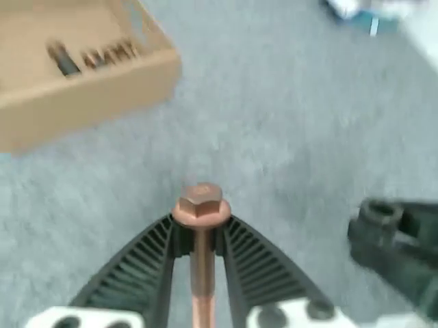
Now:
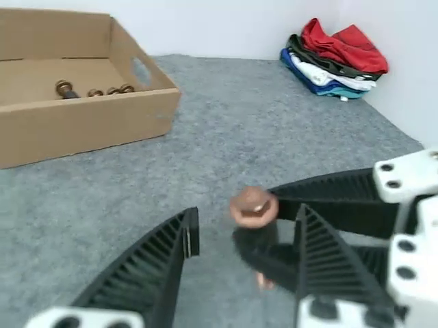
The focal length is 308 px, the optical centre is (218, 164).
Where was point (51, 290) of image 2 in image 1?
[67, 275]
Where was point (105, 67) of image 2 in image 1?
[100, 17]
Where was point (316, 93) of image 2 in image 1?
[340, 26]
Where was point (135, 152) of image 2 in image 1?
[137, 123]
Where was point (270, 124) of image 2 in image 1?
[284, 73]
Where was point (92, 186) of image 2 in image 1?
[97, 167]
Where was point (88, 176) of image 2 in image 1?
[92, 155]
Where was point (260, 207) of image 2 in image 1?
moved
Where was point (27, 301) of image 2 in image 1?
[45, 285]
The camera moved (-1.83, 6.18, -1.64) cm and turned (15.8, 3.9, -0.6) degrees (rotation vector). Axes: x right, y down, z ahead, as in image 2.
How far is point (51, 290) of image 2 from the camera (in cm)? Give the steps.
In image 1: (67, 275)
Lens distortion: small
Without the rotation = (67, 275) rotated by (-15.8, -3.9, 0.6) degrees = (11, 390)
Parallax in y = 390 - 290 = 100 px
Pixels from centre = 390 - 164 = 226 px
Depth = (focal length * move down - pixels from centre * move ahead) / parallax = (308 * 6.18 - 226 * (-1.64)) / 100 = (1903.44 - (-370.64)) / 100 = 2274.08 / 100 = 22.7 cm
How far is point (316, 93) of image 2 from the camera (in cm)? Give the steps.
In image 1: (340, 26)
Lens distortion: small
Without the rotation = (340, 26) rotated by (-15.8, -3.9, 0.6) degrees = (309, 122)
Parallax in y = 122 - 93 = 29 px
Pixels from centre = 122 - 164 = -42 px
Depth = (focal length * move down - pixels from centre * move ahead) / parallax = (308 * 6.18 - (-42) * (-1.64)) / 29 = (1903.44 - 68.88) / 29 = 1834.56 / 29 = 63.3 cm
